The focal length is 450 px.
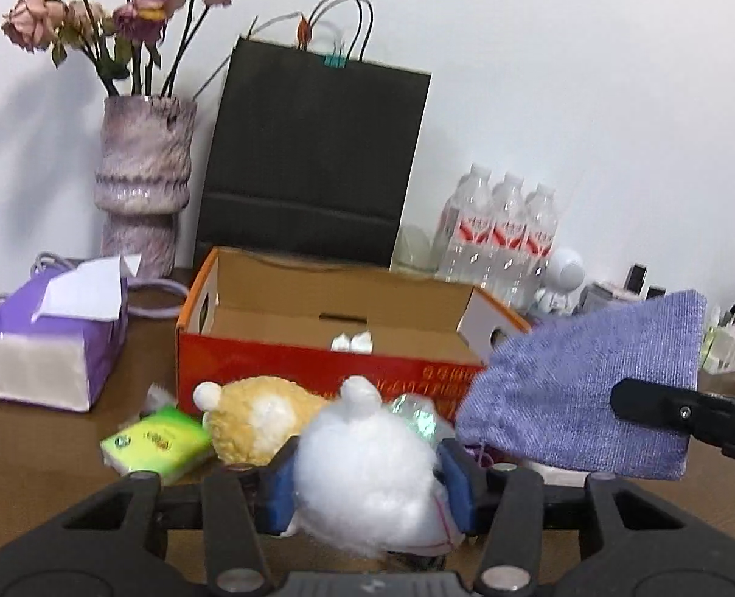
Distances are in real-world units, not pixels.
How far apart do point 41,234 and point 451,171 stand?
25.85 inches

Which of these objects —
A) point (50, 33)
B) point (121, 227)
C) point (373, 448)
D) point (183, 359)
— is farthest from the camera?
point (121, 227)

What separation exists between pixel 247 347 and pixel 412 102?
0.385 m

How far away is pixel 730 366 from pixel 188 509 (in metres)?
1.001

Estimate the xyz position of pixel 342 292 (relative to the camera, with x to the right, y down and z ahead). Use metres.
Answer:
(-0.029, -0.007, 0.536)

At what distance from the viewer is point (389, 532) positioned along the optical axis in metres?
0.123

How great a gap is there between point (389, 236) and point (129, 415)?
38.7 centimetres

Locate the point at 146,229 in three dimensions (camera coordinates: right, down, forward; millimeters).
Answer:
(-278, -91, 522)

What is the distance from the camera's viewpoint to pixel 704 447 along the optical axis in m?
0.416

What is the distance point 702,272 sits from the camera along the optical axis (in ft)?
2.885

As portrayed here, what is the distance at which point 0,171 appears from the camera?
0.524 metres

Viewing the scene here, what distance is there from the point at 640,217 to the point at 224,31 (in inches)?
32.07

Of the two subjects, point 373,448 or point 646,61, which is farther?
point 646,61

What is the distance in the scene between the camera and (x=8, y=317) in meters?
0.256

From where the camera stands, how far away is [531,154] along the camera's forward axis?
70.1 cm

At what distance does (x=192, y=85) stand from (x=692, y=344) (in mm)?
645

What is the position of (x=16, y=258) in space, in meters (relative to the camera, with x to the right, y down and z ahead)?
(-0.569, -0.079, 0.574)

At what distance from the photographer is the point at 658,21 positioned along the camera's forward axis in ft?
2.110

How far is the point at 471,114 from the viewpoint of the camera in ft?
2.164

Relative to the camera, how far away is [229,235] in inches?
21.22

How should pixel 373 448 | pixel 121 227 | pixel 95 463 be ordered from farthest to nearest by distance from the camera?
pixel 121 227 > pixel 95 463 > pixel 373 448

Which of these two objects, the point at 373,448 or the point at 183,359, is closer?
the point at 373,448

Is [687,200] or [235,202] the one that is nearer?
[235,202]
